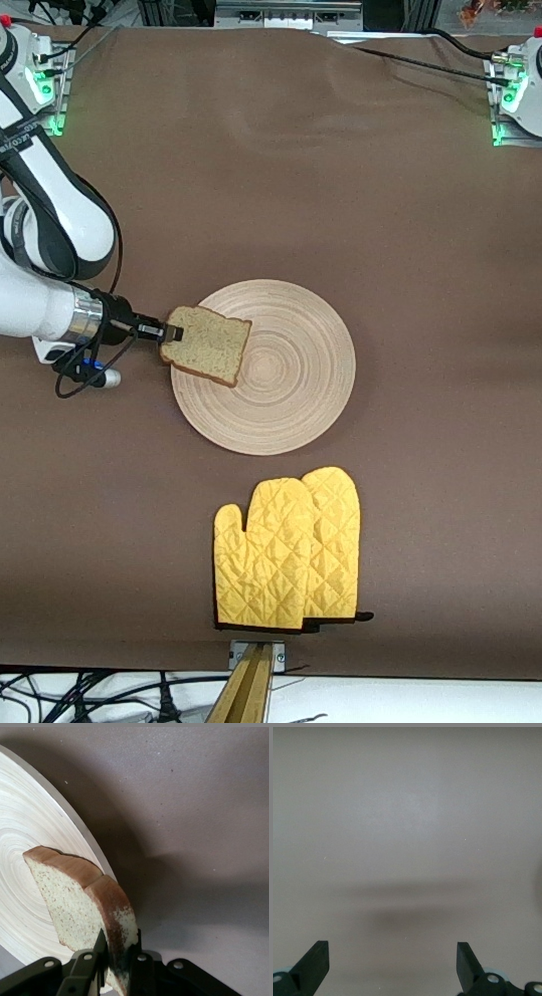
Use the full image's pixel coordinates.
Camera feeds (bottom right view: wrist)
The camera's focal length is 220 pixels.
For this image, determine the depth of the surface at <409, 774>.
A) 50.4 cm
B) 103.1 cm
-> A) 50.4 cm
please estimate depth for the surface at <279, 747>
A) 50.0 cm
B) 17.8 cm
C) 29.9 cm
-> A) 50.0 cm
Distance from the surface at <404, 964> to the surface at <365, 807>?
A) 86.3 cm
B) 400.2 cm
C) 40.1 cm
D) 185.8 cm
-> C) 40.1 cm
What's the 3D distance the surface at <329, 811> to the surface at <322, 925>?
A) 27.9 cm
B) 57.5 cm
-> A) 27.9 cm
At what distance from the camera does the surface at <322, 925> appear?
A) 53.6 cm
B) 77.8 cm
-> A) 53.6 cm
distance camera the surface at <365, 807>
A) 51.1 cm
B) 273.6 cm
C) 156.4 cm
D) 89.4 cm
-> A) 51.1 cm
